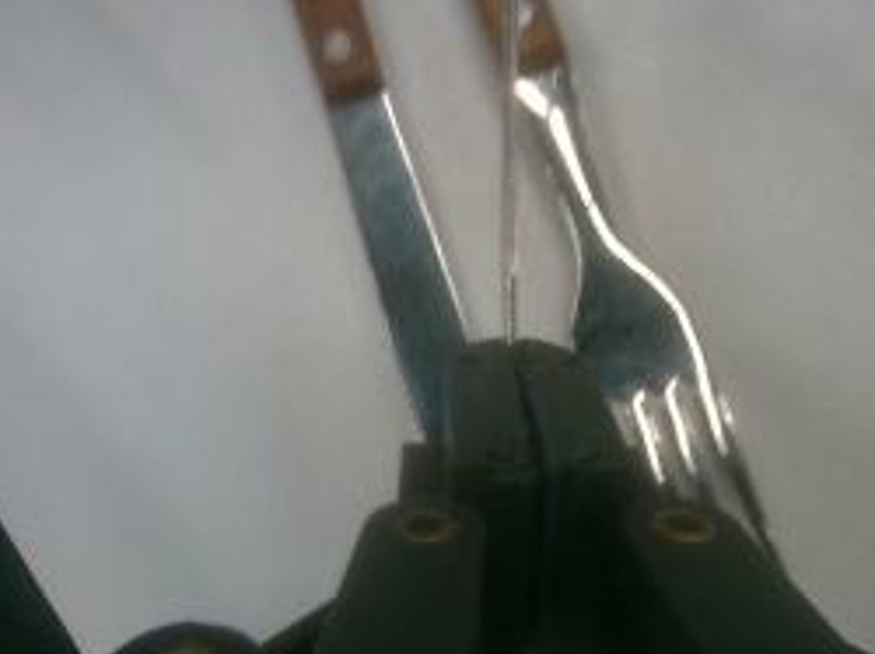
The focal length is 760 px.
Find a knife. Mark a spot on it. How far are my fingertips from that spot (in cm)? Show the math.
Where the fingertips would meet: at (503, 390), depth ≈ 11.2 cm
Knife: at (411, 274), depth ≈ 15.5 cm
Ahead = object depth - fingertip depth = 15.5 - 11.2 = 4.3 cm
Right of the fingertips ≈ -1.5 cm
Down from the fingertips ≈ -2.1 cm
Distance = sqrt(ahead^2 + right^2 + down^2) = sqrt(4.3^2 + (-1.5)^2 + (-2.1)^2) = 5.0 cm
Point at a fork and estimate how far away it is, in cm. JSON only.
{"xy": [638, 340], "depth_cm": 14.5}
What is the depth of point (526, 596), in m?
0.080
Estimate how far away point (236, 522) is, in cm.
15.7
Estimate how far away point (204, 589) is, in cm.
15.6
